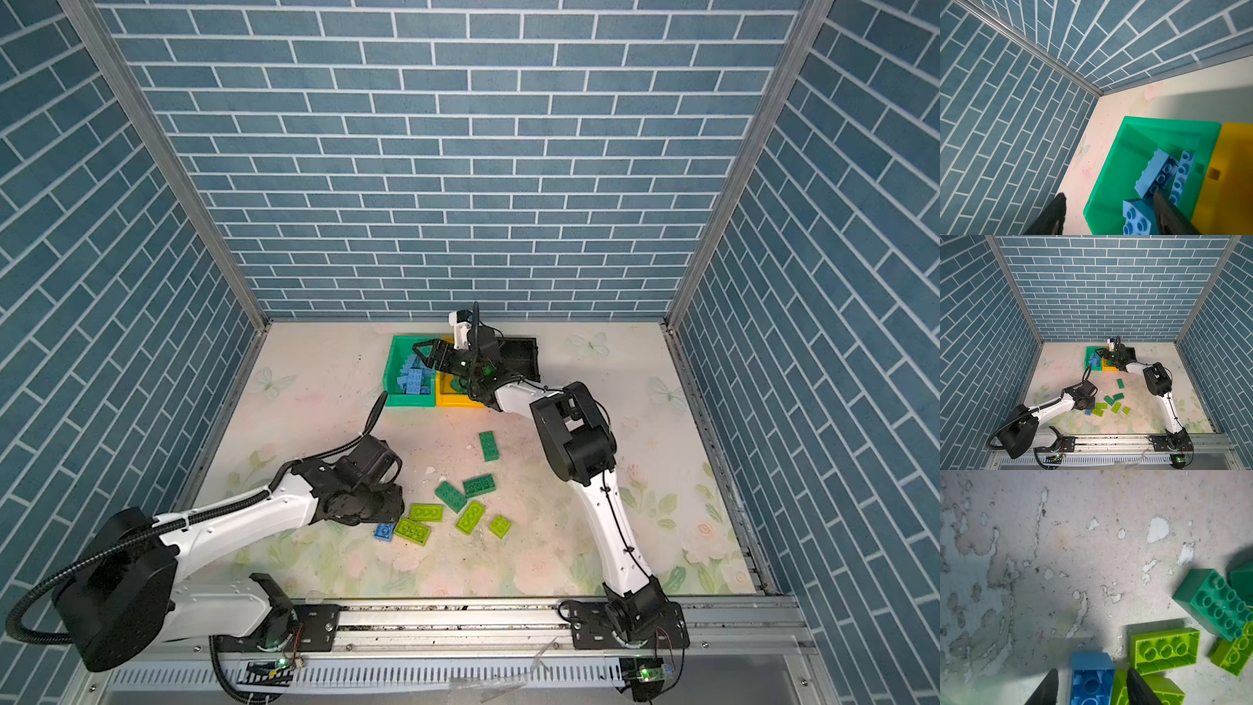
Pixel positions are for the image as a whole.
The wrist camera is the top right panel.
Seen from the camera, the surface at [1018, 157] lies further off than the surface at [1100, 166] by about 19.3 cm.
In this image, the surface at [1027, 128] is behind the green container at [1160, 121] by roughly 40.9 cm.
Between the surface at [1100, 166] and the green container at [1160, 121], the distance is 24.3 cm.
The scene depth at the surface at [1022, 48] is 53.7 cm.
